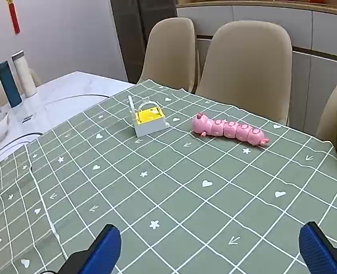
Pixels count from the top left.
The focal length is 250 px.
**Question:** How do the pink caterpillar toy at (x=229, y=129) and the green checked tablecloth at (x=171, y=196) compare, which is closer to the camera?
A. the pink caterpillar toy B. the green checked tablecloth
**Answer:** B.

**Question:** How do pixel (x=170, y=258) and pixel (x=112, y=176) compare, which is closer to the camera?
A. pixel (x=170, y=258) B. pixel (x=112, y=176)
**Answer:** A.

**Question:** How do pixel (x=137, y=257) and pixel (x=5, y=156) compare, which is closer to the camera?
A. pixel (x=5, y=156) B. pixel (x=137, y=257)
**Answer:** B.

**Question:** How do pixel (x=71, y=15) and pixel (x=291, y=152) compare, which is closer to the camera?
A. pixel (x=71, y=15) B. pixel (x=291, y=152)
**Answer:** B.

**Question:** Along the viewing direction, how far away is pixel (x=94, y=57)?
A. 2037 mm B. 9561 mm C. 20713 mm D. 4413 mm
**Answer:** A.

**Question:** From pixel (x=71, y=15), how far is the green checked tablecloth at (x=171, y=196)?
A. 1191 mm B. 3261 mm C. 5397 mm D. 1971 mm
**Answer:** D.

